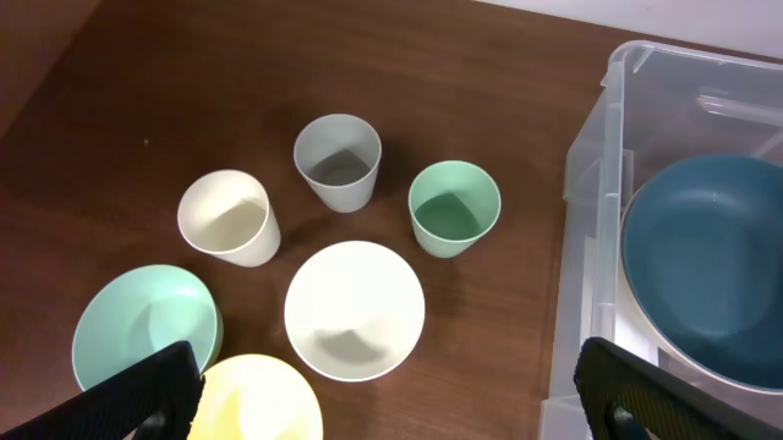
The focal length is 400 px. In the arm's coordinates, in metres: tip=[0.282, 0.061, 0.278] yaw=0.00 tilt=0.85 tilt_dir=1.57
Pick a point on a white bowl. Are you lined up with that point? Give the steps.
White bowl: at (356, 309)
Going straight down, the gripper lands at: (390, 380)
Gap right in the image: about -0.033 m
Gap up in the image: about 0.063 m
Image right, in the arm's axes = (cos(yaw), sin(yaw)) = (cos(0.00), sin(0.00)) = (1.000, 0.000)
Image up, in the arm's axes = (-sin(yaw), cos(yaw)) = (0.000, 1.000)
Move = gap right * image right + gap up * image up = -0.033 * (1.000, 0.000) + 0.063 * (0.000, 1.000) = (-0.033, 0.063) m
Target = tip + move = (0.282, 0.061) + (-0.033, 0.063) = (0.249, 0.124) m
Length of the move = sqrt((-0.033)^2 + 0.063^2) = 0.071 m
Lined up (within 0.02 m)? 0.071 >= 0.02, so no
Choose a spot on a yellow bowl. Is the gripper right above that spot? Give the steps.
Yellow bowl: at (258, 397)
Going straight down, the gripper lands at: (390, 380)
Gap right in the image: about -0.118 m
Gap up in the image: about -0.016 m
Image right, in the arm's axes = (cos(yaw), sin(yaw)) = (cos(0.00), sin(0.00)) = (1.000, 0.000)
Image up, in the arm's axes = (-sin(yaw), cos(yaw)) = (0.000, 1.000)
Move = gap right * image right + gap up * image up = -0.118 * (1.000, 0.000) + (-0.016) * (0.000, 1.000) = (-0.118, -0.016) m
Target = tip + move = (0.282, 0.061) + (-0.118, -0.016) = (0.164, 0.045) m
Length of the move = sqrt((-0.118)^2 + (-0.016)^2) = 0.119 m
Lined up (within 0.02 m)? 0.119 >= 0.02, so no
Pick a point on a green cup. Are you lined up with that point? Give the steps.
Green cup: at (453, 208)
Going straight down, the gripper lands at: (390, 380)
Gap right in the image: about 0.064 m
Gap up in the image: about 0.166 m
Image right, in the arm's axes = (cos(yaw), sin(yaw)) = (cos(0.00), sin(0.00)) = (1.000, 0.000)
Image up, in the arm's axes = (-sin(yaw), cos(yaw)) = (0.000, 1.000)
Move = gap right * image right + gap up * image up = 0.064 * (1.000, 0.000) + 0.166 * (0.000, 1.000) = (0.064, 0.166) m
Target = tip + move = (0.282, 0.061) + (0.064, 0.166) = (0.346, 0.227) m
Length of the move = sqrt(0.064^2 + 0.166^2) = 0.178 m
Lined up (within 0.02 m)? 0.178 >= 0.02, so no
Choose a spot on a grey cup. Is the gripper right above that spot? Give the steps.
Grey cup: at (337, 160)
Going straight down, the gripper lands at: (390, 380)
Gap right in the image: about -0.058 m
Gap up in the image: about 0.215 m
Image right, in the arm's axes = (cos(yaw), sin(yaw)) = (cos(0.00), sin(0.00)) = (1.000, 0.000)
Image up, in the arm's axes = (-sin(yaw), cos(yaw)) = (0.000, 1.000)
Move = gap right * image right + gap up * image up = -0.058 * (1.000, 0.000) + 0.215 * (0.000, 1.000) = (-0.058, 0.215) m
Target = tip + move = (0.282, 0.061) + (-0.058, 0.215) = (0.224, 0.276) m
Length of the move = sqrt((-0.058)^2 + 0.215^2) = 0.223 m
Lined up (within 0.02 m)? 0.223 >= 0.02, so no
